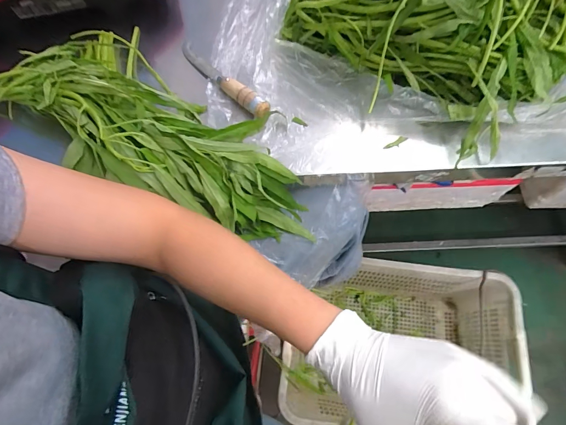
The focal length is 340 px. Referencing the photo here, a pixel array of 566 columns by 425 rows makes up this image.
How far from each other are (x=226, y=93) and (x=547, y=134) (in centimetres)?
44.2

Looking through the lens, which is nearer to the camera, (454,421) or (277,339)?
(454,421)

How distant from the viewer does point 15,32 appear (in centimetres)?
56.9

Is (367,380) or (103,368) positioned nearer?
(367,380)

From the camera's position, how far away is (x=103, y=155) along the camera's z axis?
40.7cm

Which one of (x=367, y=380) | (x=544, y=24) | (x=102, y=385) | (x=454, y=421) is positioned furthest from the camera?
(x=544, y=24)

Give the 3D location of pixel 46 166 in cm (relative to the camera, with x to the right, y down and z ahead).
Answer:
(-19.0, -3.7, 27.3)

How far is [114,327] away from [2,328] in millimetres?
80

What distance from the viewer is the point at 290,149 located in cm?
45.3

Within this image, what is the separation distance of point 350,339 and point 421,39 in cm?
37.2

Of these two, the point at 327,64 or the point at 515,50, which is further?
the point at 327,64

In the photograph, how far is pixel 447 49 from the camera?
1.352 ft

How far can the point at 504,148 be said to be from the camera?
44.2 centimetres

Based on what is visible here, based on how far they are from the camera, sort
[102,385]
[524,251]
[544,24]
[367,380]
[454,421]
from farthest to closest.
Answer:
1. [524,251]
2. [544,24]
3. [102,385]
4. [367,380]
5. [454,421]

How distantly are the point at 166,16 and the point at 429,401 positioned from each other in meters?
0.647

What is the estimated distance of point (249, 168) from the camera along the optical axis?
43.9 centimetres

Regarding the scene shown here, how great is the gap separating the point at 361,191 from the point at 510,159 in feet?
0.633

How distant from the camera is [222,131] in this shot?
0.430 metres

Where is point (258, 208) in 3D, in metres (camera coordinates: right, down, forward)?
(-0.033, -0.005, 0.451)

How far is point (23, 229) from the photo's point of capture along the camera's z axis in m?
0.244

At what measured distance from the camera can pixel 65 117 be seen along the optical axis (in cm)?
42.8

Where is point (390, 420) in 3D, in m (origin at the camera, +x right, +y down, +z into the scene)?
(0.066, 0.128, 0.210)

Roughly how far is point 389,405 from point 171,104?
1.436 feet
